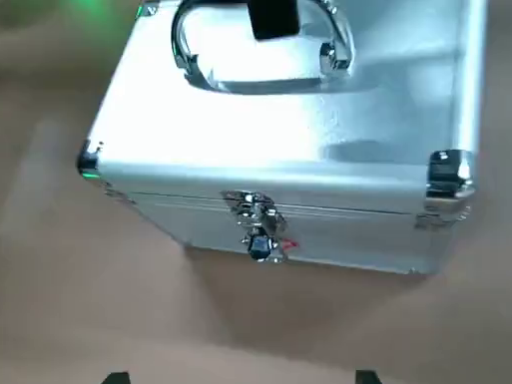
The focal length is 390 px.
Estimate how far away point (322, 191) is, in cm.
21.0
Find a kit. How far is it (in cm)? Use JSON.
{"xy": [282, 129], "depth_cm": 22.0}
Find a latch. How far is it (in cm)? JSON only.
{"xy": [254, 210], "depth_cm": 24.6}
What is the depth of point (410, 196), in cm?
19.5
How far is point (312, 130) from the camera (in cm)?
21.4
